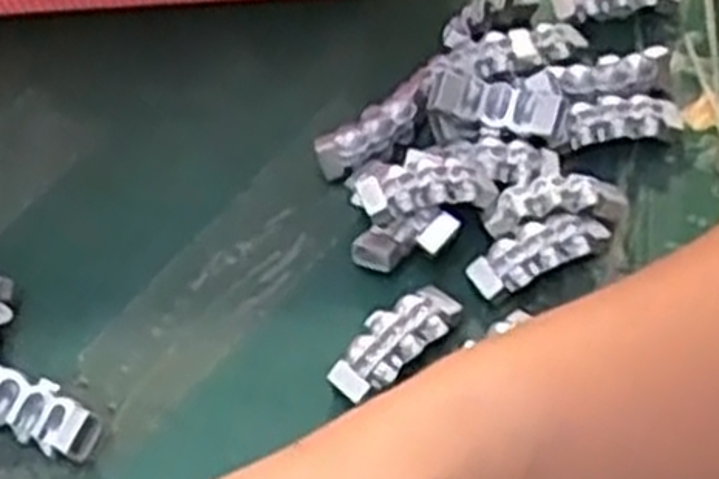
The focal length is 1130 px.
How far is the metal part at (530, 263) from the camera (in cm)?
37.6
